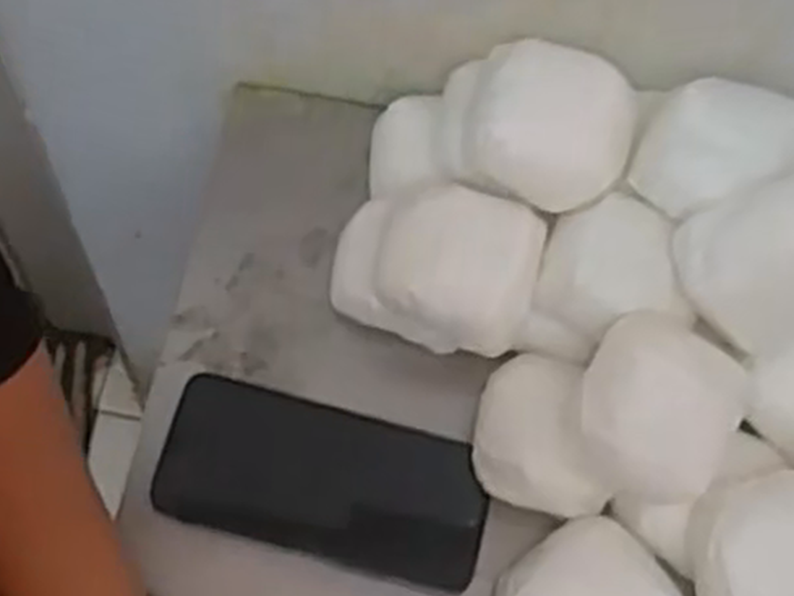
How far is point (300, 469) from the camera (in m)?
0.570
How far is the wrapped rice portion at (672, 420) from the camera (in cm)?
53.3
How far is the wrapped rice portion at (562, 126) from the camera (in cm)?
55.2
